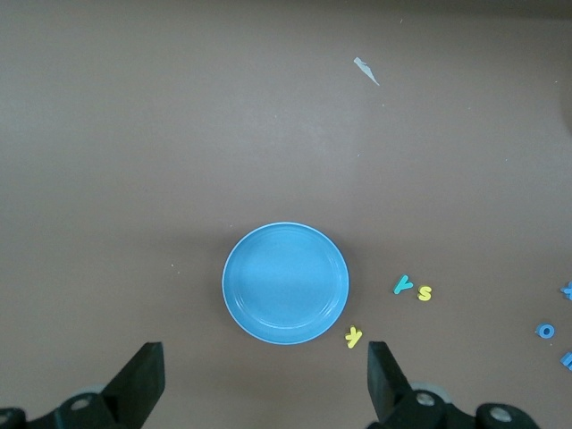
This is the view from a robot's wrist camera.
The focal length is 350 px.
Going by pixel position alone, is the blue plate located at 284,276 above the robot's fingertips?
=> yes
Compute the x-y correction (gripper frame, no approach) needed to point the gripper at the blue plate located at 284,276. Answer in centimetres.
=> 0.3 cm to the right / 6.6 cm down
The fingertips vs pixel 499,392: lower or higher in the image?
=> higher
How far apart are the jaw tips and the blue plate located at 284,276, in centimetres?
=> 39.5 cm
